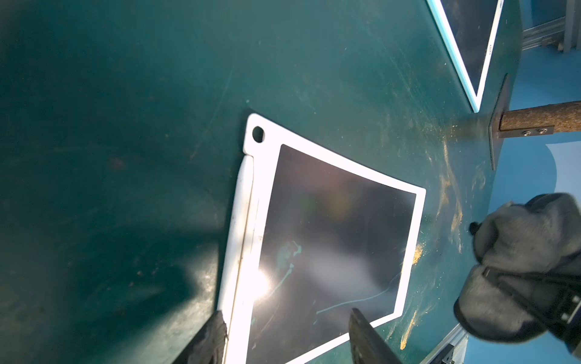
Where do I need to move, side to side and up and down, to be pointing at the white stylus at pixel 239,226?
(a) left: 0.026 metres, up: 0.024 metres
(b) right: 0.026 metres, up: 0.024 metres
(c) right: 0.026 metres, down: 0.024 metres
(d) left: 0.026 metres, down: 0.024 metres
a
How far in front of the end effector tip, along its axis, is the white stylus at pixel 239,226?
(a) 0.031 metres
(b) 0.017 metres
a
